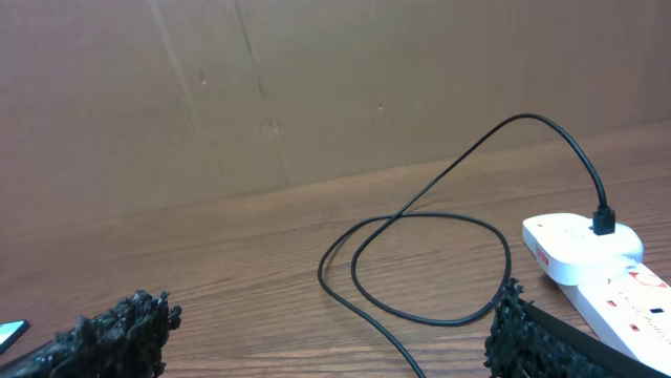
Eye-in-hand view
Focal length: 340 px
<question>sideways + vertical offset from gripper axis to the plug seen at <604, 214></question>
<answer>right 215 millimetres, down 60 millimetres</answer>
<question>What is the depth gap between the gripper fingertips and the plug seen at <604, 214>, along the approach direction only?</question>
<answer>165 millimetres</answer>
